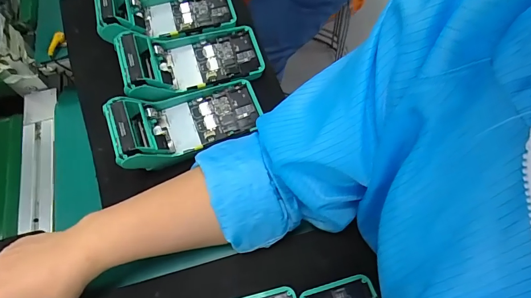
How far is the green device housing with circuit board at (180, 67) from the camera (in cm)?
44.8
